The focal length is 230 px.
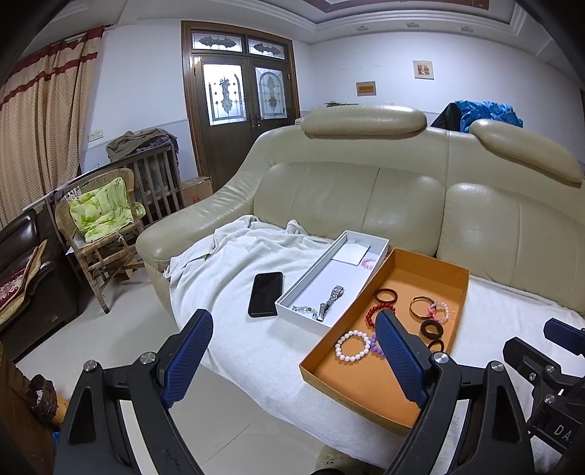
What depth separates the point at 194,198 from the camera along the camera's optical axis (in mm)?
2251

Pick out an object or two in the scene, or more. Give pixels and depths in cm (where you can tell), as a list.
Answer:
- phone (266, 293): 52.2 cm
- metal watch (331, 301): 47.0 cm
- pale green bead string (304, 310)

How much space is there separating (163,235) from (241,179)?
49.6 cm

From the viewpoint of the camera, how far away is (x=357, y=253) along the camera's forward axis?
61.3cm

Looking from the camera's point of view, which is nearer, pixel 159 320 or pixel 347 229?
pixel 347 229

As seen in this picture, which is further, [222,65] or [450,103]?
[222,65]

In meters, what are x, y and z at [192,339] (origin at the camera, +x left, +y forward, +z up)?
(0.047, 0.094, -0.042)

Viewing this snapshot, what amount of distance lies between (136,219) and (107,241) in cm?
24.1

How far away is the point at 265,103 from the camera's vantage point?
10.218ft

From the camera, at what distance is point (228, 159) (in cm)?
296.1

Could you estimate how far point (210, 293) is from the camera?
1.766 feet

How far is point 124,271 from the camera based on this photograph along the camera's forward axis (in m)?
1.337

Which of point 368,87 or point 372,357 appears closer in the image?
point 372,357

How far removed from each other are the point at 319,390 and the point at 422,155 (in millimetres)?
769

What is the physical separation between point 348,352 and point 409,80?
4277 millimetres

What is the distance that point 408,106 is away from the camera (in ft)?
9.447

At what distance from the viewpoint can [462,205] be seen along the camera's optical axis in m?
0.515

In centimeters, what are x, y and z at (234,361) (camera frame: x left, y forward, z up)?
(12.1, 41.5, -22.9)
